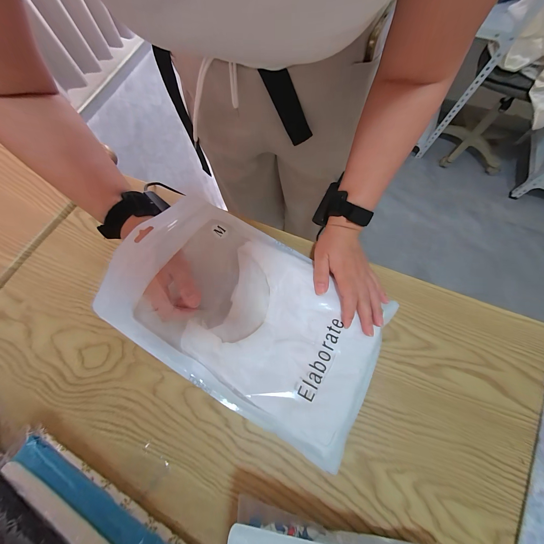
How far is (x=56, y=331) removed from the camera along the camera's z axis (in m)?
0.337

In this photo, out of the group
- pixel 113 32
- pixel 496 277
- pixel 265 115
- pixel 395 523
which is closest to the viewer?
pixel 395 523

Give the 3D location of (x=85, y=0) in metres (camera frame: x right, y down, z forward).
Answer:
(-0.957, -1.393, 1.191)

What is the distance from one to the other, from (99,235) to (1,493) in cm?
32.2

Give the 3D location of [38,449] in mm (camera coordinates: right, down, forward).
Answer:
(-250, 190, 249)

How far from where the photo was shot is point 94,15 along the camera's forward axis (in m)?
1.232

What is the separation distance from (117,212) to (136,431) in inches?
10.82

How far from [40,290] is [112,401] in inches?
8.29

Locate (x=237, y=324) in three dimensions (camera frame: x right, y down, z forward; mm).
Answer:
(-47, 70, 310)

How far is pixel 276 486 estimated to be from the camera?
27.8 cm

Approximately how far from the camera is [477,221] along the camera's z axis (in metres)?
1.185

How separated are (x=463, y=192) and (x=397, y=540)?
1591 mm

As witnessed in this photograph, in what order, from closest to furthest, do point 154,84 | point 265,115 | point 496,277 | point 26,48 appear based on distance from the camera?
1. point 26,48
2. point 265,115
3. point 496,277
4. point 154,84

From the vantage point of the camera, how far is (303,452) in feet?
0.895

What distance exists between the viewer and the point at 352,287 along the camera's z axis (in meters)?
0.311

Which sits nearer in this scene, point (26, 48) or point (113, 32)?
point (26, 48)

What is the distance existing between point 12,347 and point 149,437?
0.239 meters

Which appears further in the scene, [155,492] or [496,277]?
[496,277]

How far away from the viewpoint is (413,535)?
260 millimetres

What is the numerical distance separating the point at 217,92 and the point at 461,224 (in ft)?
4.462

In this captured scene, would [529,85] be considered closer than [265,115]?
No

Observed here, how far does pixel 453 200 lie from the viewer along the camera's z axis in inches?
50.60

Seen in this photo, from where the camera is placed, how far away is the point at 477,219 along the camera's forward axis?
1192mm
